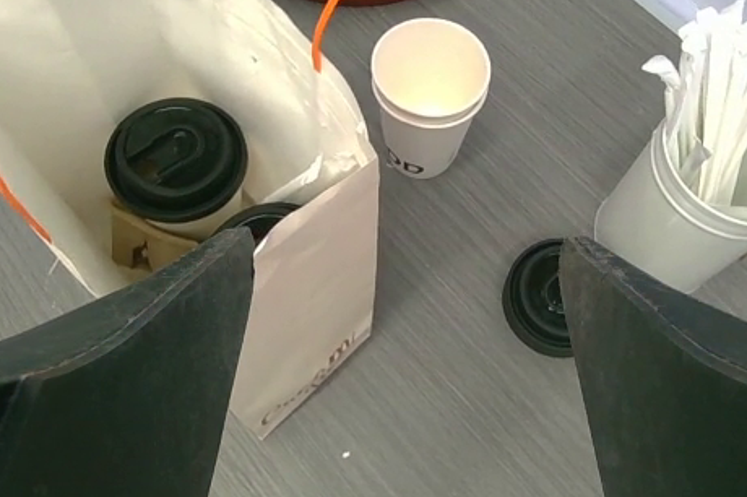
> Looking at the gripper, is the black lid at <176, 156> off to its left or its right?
Left.
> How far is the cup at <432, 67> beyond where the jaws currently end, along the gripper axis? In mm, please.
Approximately 278 mm.
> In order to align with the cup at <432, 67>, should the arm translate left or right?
Right.
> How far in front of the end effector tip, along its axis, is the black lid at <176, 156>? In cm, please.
Approximately 18.2 cm.
